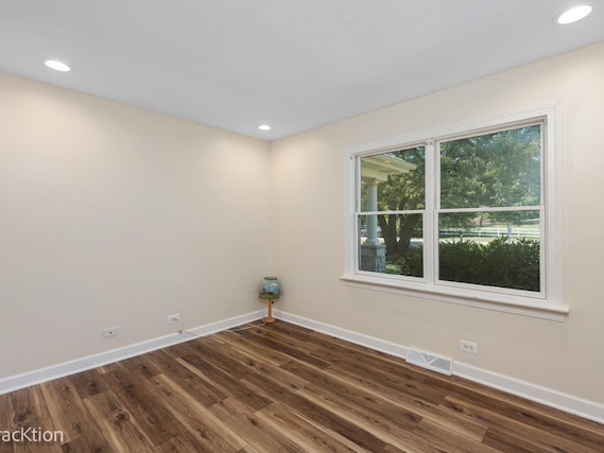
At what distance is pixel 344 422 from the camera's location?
212 centimetres

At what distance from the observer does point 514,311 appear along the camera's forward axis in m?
2.42

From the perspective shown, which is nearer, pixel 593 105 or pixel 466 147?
pixel 593 105

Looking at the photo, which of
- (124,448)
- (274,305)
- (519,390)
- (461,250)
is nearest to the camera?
(124,448)

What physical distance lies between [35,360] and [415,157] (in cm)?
404

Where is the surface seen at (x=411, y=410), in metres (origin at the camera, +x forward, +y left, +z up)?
(2.24, -0.82, -1.37)

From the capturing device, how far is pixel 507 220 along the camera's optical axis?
256 cm

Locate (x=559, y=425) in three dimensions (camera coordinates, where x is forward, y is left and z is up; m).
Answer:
(2.02, -1.77, -1.37)

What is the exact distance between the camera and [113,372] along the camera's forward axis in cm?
289

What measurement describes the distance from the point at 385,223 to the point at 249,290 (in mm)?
2154

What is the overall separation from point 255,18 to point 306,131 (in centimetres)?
223

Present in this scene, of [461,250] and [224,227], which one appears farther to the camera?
[224,227]

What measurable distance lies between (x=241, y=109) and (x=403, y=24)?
6.39 feet

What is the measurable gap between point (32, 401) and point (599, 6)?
474 centimetres

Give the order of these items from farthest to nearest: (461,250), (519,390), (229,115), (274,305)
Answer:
(274,305), (229,115), (461,250), (519,390)

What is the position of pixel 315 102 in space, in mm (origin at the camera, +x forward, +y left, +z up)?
(3157, -148, 1298)

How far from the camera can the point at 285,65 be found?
7.99 ft

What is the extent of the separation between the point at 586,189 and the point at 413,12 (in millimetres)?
1751

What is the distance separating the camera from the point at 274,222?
456cm

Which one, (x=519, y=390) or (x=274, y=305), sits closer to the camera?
(x=519, y=390)

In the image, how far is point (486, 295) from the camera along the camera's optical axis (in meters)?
2.59

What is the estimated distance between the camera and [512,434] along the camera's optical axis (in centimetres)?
196

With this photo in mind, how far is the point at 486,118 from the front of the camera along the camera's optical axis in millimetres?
2574
